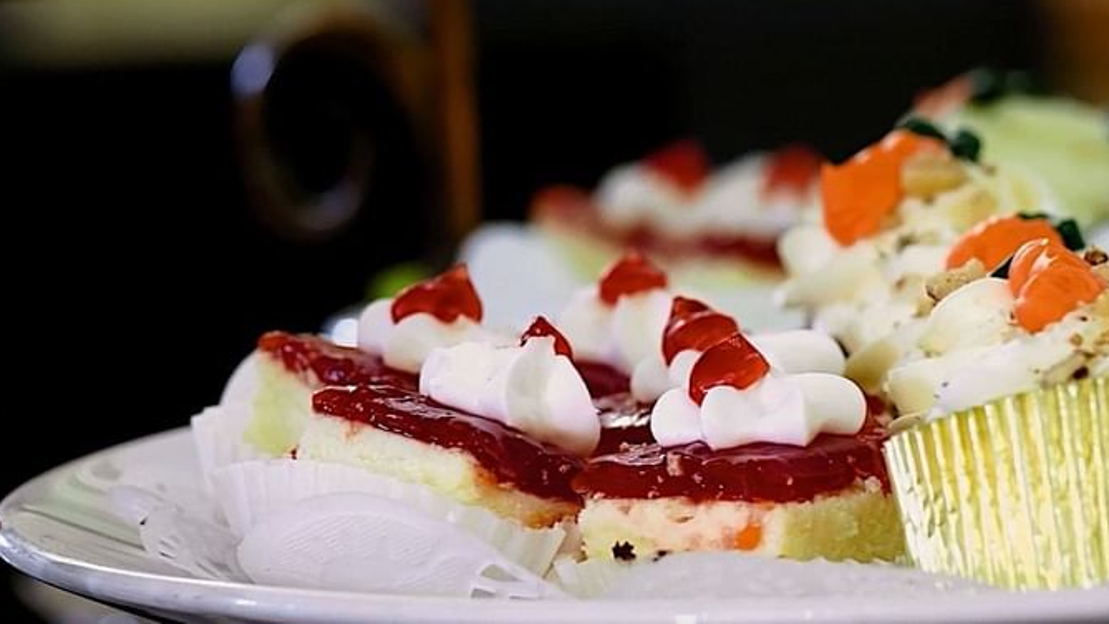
The photo places the strawberry cake slice at pixel (748, 470) at a depth of 38 cm.
The range from the camera to the cake base layer at pixel (748, 525) is 38 cm.
The estimated depth of the white frosting swirl at pixel (1033, 362) from the camera is 38 cm.
